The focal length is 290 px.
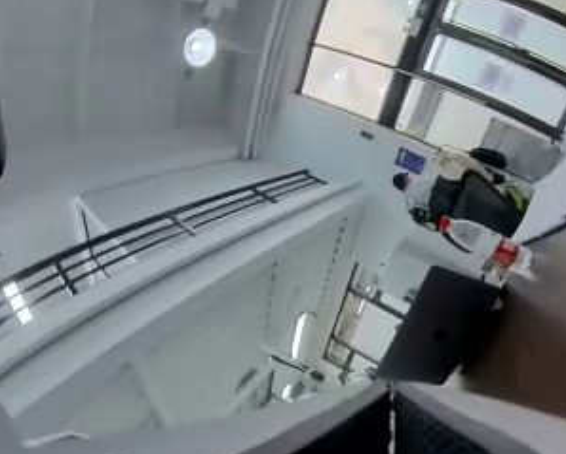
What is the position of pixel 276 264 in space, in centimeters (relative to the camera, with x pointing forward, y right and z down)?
(359.3, -8.8, 45.9)

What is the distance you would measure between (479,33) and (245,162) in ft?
13.866

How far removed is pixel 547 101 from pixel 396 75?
221.8 cm

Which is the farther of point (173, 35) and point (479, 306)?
point (173, 35)

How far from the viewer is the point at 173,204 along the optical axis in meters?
3.863

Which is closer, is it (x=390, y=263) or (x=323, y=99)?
(x=390, y=263)

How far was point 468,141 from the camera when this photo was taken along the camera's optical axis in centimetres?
335.0

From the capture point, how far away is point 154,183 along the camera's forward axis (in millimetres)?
4272

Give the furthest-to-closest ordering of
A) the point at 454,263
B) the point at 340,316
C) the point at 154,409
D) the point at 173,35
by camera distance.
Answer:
the point at 340,316, the point at 173,35, the point at 454,263, the point at 154,409

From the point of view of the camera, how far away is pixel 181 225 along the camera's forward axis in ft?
10.582

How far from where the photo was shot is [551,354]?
0.235 m

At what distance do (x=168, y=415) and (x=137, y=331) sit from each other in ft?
4.140

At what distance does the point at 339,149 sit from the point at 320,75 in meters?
1.356

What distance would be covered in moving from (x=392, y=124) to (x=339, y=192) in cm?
136.1

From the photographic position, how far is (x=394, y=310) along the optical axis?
15.757ft

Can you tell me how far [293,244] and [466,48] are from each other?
3484mm

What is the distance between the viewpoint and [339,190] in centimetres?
403.0

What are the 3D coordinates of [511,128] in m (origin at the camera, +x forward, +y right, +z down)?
(2.810, 2.832, -1.383)

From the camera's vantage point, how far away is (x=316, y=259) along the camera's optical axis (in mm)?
4463

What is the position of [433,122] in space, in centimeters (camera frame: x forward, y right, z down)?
(362.5, 207.0, -157.4)

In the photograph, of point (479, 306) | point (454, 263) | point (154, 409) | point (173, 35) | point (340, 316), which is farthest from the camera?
point (340, 316)

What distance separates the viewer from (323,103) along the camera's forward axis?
4540 mm

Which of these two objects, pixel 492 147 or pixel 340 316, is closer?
pixel 492 147
